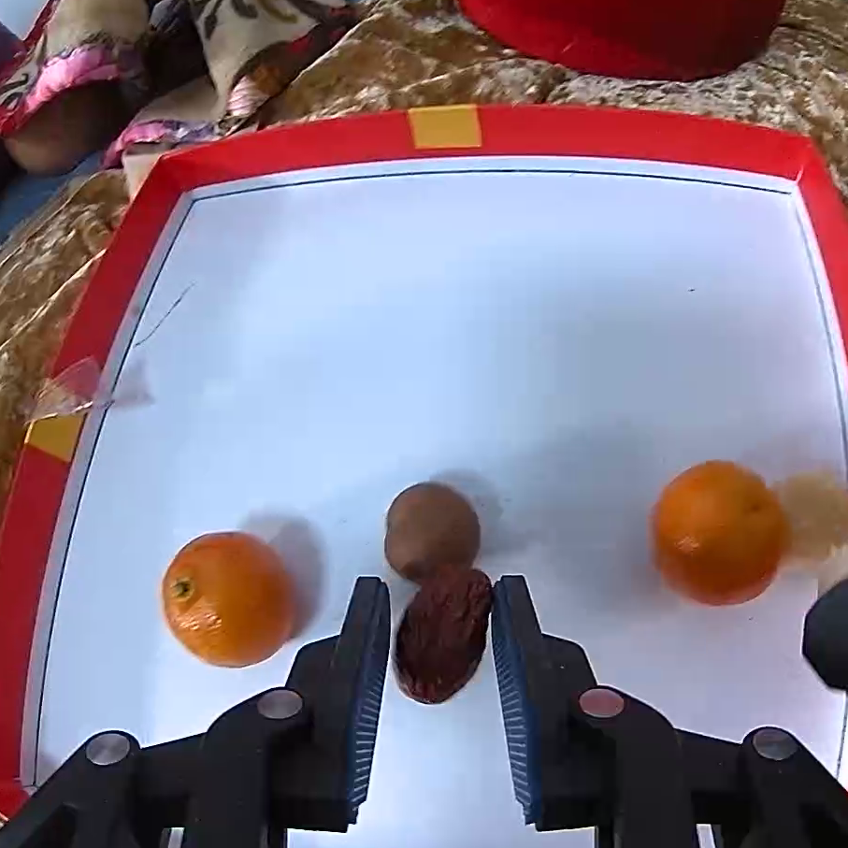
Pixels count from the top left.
### open gripper how much for the wrinkled red date at (443, 630) in cm? Roughly is fine. Return JSON.
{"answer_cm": 2}

